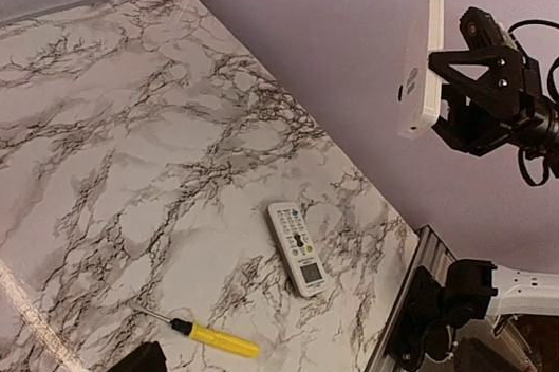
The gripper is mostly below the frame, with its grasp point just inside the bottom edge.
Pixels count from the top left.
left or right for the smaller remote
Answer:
left
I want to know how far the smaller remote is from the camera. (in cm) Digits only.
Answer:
45.3
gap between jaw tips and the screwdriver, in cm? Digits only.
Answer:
28.5
